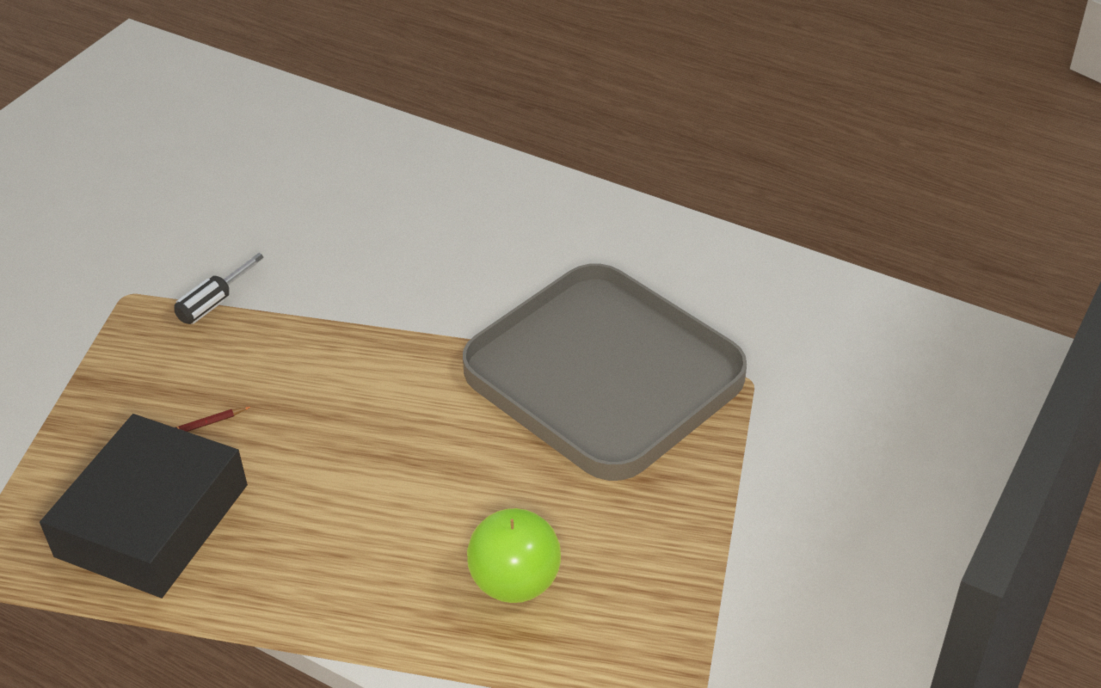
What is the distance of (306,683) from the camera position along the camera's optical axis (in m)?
1.916

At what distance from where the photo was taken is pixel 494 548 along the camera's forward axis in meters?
1.156

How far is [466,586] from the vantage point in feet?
3.966

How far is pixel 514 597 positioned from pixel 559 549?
0.170 feet

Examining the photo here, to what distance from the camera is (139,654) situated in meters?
1.952

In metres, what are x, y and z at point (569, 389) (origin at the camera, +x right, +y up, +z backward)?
(0.018, -0.041, -1.360)

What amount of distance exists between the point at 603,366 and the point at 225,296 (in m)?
0.377

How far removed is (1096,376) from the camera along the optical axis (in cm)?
79.5

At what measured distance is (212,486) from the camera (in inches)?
48.50

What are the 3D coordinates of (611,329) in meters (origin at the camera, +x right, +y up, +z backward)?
(0.057, 0.013, -1.415)

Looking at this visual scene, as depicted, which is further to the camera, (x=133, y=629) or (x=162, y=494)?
(x=133, y=629)

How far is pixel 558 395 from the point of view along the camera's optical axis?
1.355m

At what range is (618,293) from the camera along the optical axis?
1.451 metres

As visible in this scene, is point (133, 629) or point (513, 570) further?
point (133, 629)

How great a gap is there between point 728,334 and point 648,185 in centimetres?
124.9

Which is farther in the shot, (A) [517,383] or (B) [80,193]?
(B) [80,193]

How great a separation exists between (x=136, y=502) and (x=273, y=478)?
12.5 centimetres
